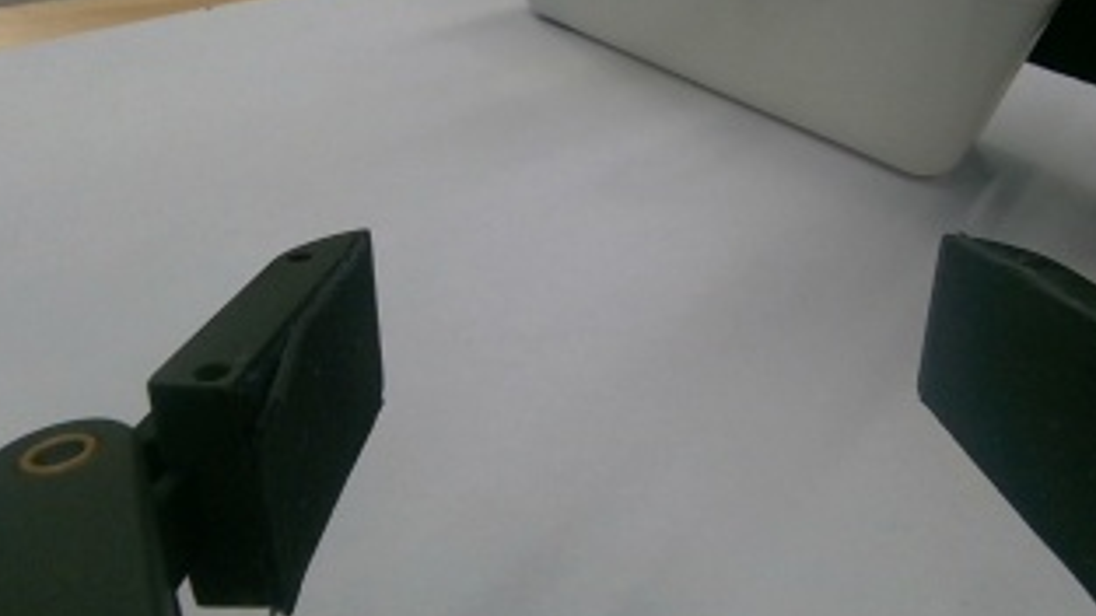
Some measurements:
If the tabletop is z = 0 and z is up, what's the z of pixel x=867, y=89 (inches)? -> Its height is 1.4 inches.
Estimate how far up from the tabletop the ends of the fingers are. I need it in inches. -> I'd estimate 4.0 inches.
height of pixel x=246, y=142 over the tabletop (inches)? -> Its height is 0.0 inches.
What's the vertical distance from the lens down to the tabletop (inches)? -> It's 6.7 inches up.
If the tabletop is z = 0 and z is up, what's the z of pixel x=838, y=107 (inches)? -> It's 0.8 inches up.
